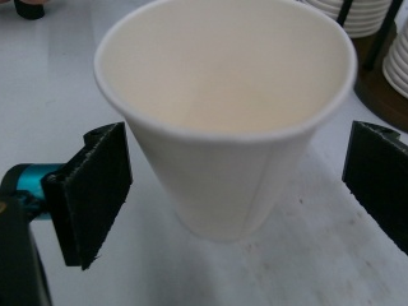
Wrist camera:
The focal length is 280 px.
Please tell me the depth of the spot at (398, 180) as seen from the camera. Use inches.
roughly 3.0 inches

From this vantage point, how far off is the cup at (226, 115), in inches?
roughly 4.9 inches

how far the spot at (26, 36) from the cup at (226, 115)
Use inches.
roughly 9.5 inches

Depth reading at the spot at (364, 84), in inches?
roughly 7.5 inches

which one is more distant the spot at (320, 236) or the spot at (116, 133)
the spot at (320, 236)

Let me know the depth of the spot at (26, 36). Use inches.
roughly 10.3 inches

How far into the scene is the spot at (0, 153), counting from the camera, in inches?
roughly 6.9 inches

